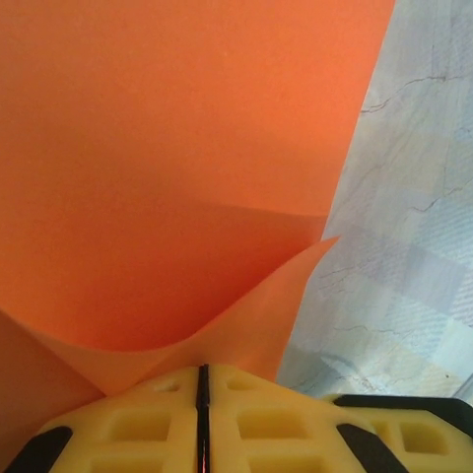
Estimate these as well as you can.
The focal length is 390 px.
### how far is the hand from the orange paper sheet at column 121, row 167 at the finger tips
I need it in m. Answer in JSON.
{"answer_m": 0.06}

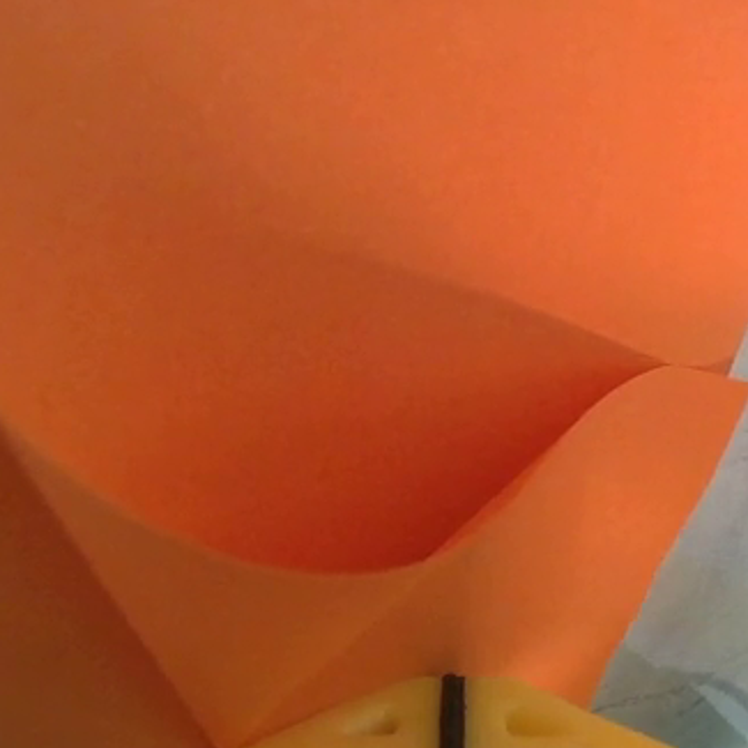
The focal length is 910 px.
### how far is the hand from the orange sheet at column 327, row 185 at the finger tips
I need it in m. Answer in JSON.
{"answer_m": 0.06}

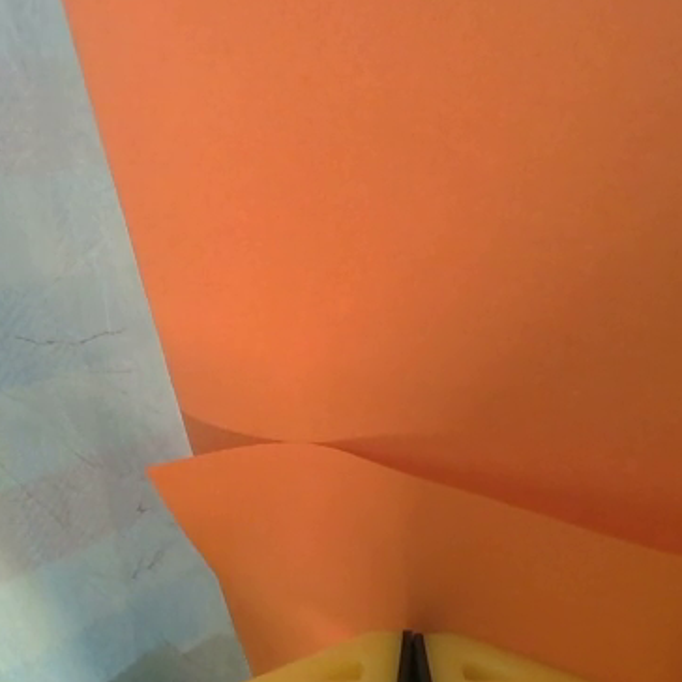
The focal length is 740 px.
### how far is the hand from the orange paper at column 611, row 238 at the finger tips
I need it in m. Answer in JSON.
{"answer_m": 0.06}

